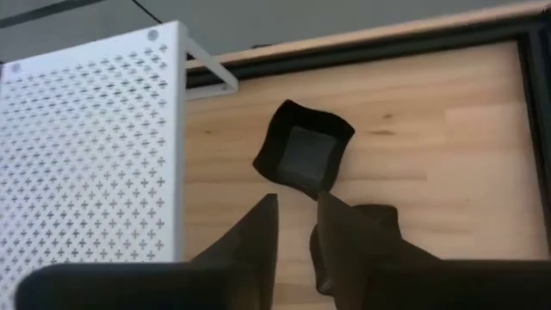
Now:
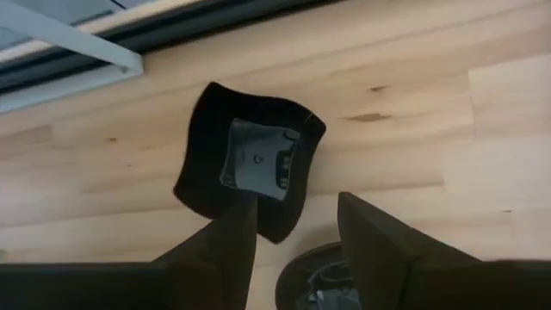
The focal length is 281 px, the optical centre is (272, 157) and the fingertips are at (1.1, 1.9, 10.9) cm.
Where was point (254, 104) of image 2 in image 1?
[313, 116]
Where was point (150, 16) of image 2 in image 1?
[252, 58]
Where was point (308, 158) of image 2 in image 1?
[340, 155]
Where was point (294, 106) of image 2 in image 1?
[338, 119]
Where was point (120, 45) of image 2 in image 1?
[231, 72]
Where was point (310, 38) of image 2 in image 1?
[348, 81]
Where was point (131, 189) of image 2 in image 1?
[217, 166]
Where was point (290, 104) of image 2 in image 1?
[336, 118]
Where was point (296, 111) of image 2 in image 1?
[338, 123]
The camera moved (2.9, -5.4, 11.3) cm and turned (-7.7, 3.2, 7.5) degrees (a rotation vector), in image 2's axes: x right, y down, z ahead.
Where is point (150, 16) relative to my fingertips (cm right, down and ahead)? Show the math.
In image 1: (252, 58)
Lens distortion: small
Without the rotation = (252, 58) rotated by (7.7, -3.2, -7.5) degrees = (218, 17)
Disparity in x = 218 - 150 = 68 px
Pixels from centre = 218 - 272 = -54 px
Depth = (focal length · move right - pixels from centre · move ahead) / disparity = (281 · 2.9 - (-54) · 11.3) / 68 = (814.9 - (-610.2)) / 68 = 1425.1 / 68 = 21.0 cm
Right of the camera ≈ -9.2 cm
Down from the camera ≈ -10.7 cm
From the fingertips = (right, down, depth) - fingertips = (-9.2, -10.7, 21.0) - (1.1, 1.9, 10.9) = (-10.3, -12.6, 10.1) cm
Would the fingertips close on that exact spot? no
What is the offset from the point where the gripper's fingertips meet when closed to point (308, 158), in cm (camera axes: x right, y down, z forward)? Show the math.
In image 1: (340, 155)
Lens distortion: small
Without the rotation = (340, 155) rotated by (7.7, -3.2, -7.5) degrees = (321, 109)
Disparity in y = 109 - 158 = -49 px
Pixels from centre = 109 - 157 = -48 px
Depth = (focal length · move down - pixels from centre · move ahead) / disparity = (281 · (-5.4) - (-48) · 11.3) / (-49) = (-1517.4 - (-542.4)) / (-49) = -975 / (-49) = 19.9 cm
Right of the camera = (x - centre x) · depth / focal length = (308 - 272) · 19.9 / 281 = 2.5 cm
Down from the camera = (y - centre y) · depth / focal length = (158 - 157) · 19.9 / 281 = 0.1 cm
From the fingertips = (right, down, depth) - fingertips = (2.5, 0.1, 19.9) - (1.1, 1.9, 10.9) = (1.4, -1.8, 9.0) cm
Would the fingertips close on that exact spot? no
